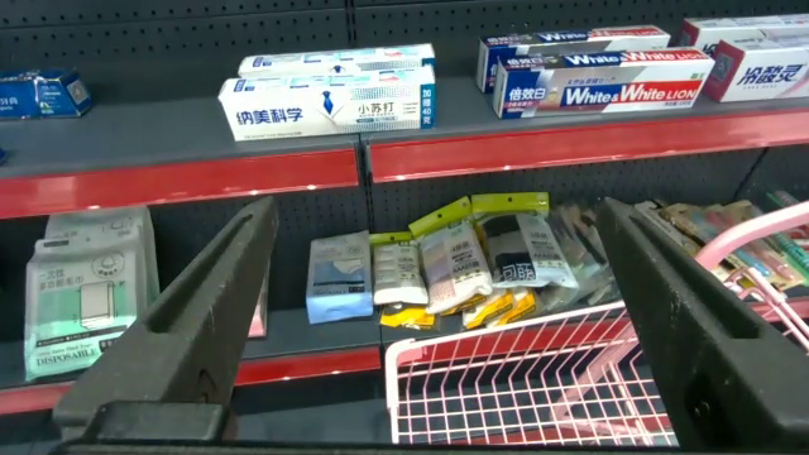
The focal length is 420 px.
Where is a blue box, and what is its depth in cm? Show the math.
Pixel: (46, 94)
Edge pixels: (45, 71), (45, 116)
Size in pixels = 116 - 71 = 45 px
True size: about 5.3 cm
Distance = focal length * true size / size in pixels = 420 * 5.3 / 45 = 49.5 cm
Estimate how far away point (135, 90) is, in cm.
55.3
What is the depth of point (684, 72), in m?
0.457
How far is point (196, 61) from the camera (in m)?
0.627
